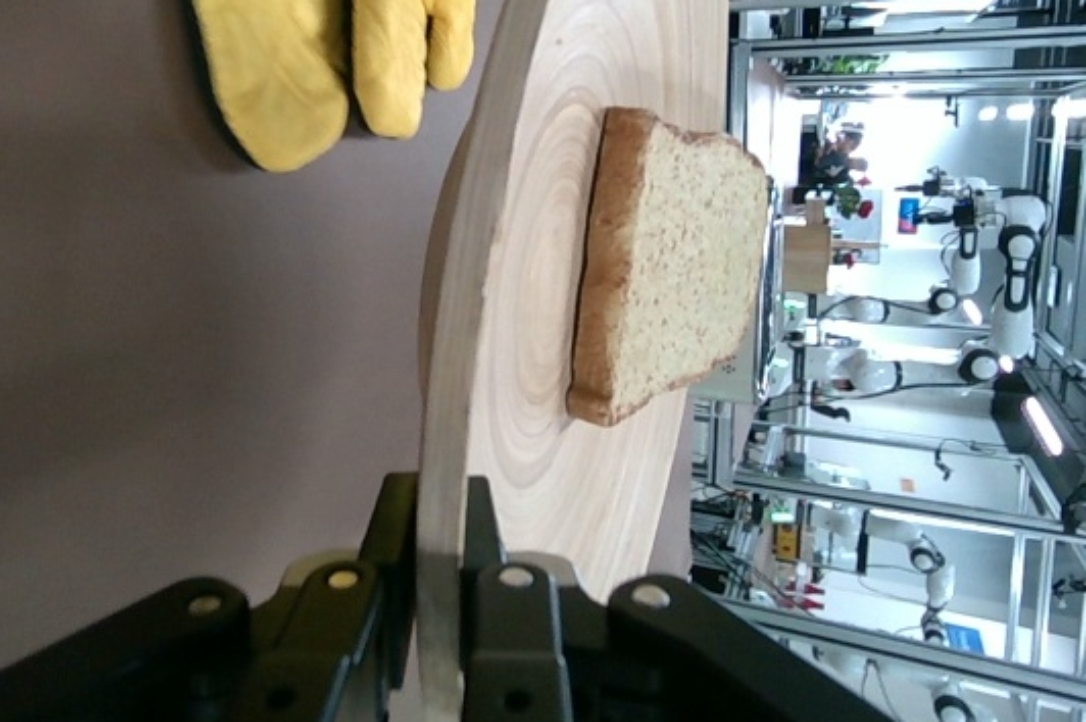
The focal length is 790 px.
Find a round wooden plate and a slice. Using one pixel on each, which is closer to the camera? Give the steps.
Round wooden plate: at (615, 7), depth: about 24.0 cm
Slice: at (678, 200), depth: about 27.5 cm
Comparison: 24.0 < 27.5
Answer: round wooden plate
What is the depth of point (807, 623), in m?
1.510
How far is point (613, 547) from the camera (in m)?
0.292
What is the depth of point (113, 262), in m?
0.292
